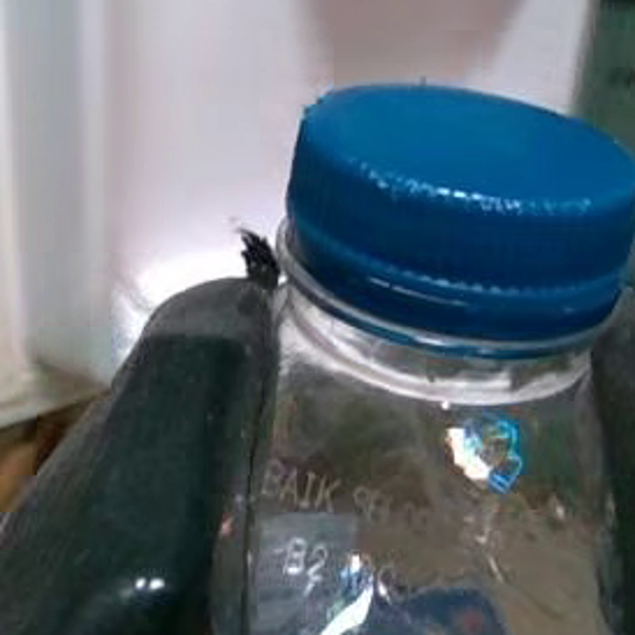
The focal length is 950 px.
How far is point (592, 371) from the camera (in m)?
0.078
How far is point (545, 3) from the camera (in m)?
0.514
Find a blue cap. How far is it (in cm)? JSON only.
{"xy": [457, 212], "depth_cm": 6.8}
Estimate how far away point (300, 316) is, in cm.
7.7
